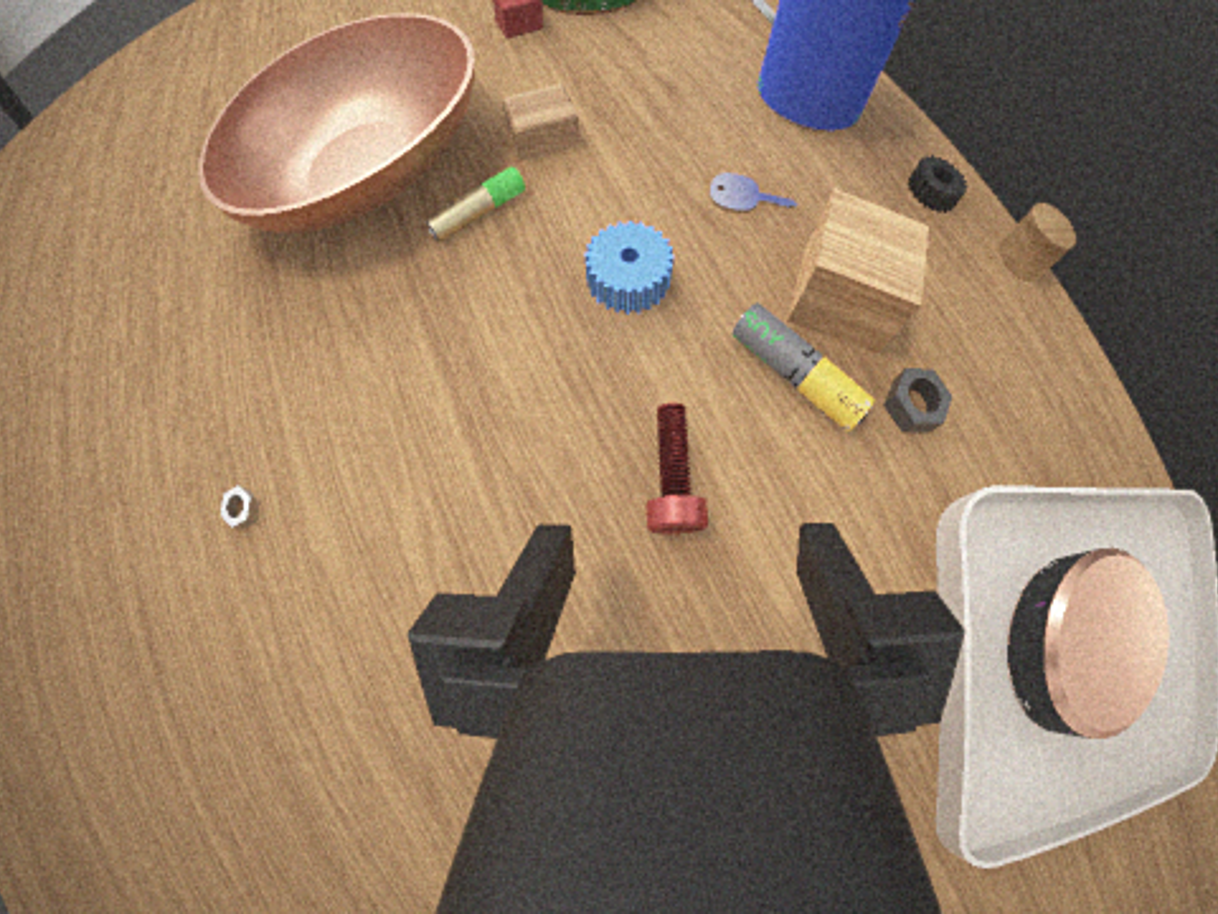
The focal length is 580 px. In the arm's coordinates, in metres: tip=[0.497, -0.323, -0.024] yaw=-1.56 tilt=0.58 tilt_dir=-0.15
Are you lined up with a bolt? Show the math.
Bolt: at (673, 478)
Going straight down, the gripper lands at: (669, 568)
Error right in the image ≈ 0.000 m
Error up in the image ≈ 0.031 m
Image right, in the arm's axes = (cos(yaw), sin(yaw)) = (cos(-1.56), sin(-1.56)) = (0.011, -1.000)
Image up, in the arm's axes = (-sin(yaw), cos(yaw)) = (1.000, 0.011)
Move = error right × image right + error up × image up = 0.000 × (0.011, -1.000) + 0.031 × (1.000, 0.011) = (0.031, 0.000) m
Goal = tip + move = (0.497, -0.323) + (0.031, 0.000) = (0.528, -0.323) m
Length of the move = √(0.031² + 0.000²) = 0.031 m
Lined up (within 0.02 m)? 0.031 ≥ 0.02, so no
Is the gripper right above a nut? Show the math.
Nut: at (927, 392)
Going straight down, the gripper lands at: (669, 568)
Error right in the image ≈ 0.117 m
Error up in the image ≈ 0.077 m
Image right, in the arm's axes = (cos(yaw), sin(yaw)) = (cos(-1.56), sin(-1.56)) = (0.011, -1.000)
Image up, in the arm's axes = (-sin(yaw), cos(yaw)) = (1.000, 0.011)
Move = error right × image right + error up × image up = 0.117 × (0.011, -1.000) + 0.077 × (1.000, 0.011) = (0.078, -0.116) m
Goal = tip + move = (0.497, -0.323) + (0.078, -0.116) = (0.575, -0.439) m
Length of the move = √(0.078² + (-0.116)²) = 0.140 m
Lined up (within 0.02 m)? 0.140 ≥ 0.02, so no
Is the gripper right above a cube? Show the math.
Cube: at (861, 272)
Going straight down, the gripper lands at: (669, 568)
Error right in the image ≈ 0.071 m
Error up in the image ≈ 0.109 m
Image right, in the arm's axes = (cos(yaw), sin(yaw)) = (cos(-1.56), sin(-1.56)) = (0.011, -1.000)
Image up, in the arm's axes = (-sin(yaw), cos(yaw)) = (1.000, 0.011)
Move = error right × image right + error up × image up = 0.071 × (0.011, -1.000) + 0.109 × (1.000, 0.011) = (0.110, -0.070) m
Goal = tip + move = (0.497, -0.323) + (0.110, -0.070) = (0.607, -0.393) m
Length of the move = √(0.110² + (-0.070)²) = 0.130 m
Lined up (within 0.02 m)? 0.130 ≥ 0.02, so no
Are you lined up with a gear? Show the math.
Gear: at (628, 280)
Going straight down, the gripper lands at: (669, 568)
Error right in the image ≈ -0.020 m
Error up in the image ≈ 0.114 m
Image right, in the arm's axes = (cos(yaw), sin(yaw)) = (cos(-1.56), sin(-1.56)) = (0.011, -1.000)
Image up, in the arm's axes = (-sin(yaw), cos(yaw)) = (1.000, 0.011)
Move = error right × image right + error up × image up = -0.020 × (0.011, -1.000) + 0.114 × (1.000, 0.011) = (0.114, 0.021) m
Goal = tip + move = (0.497, -0.323) + (0.114, 0.021) = (0.611, -0.302) m
Length of the move = √(0.114² + 0.021²) = 0.116 m
Lined up (within 0.02 m)? 0.116 ≥ 0.02, so no
